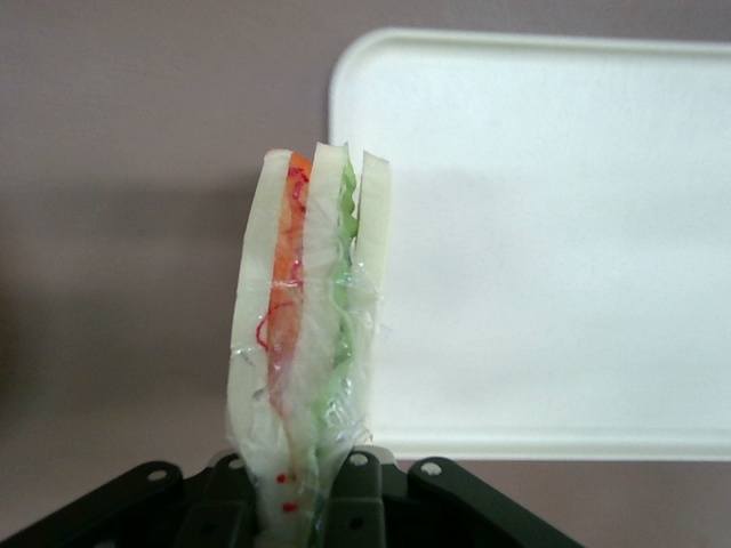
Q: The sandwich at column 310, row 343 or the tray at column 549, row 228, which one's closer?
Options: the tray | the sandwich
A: the sandwich
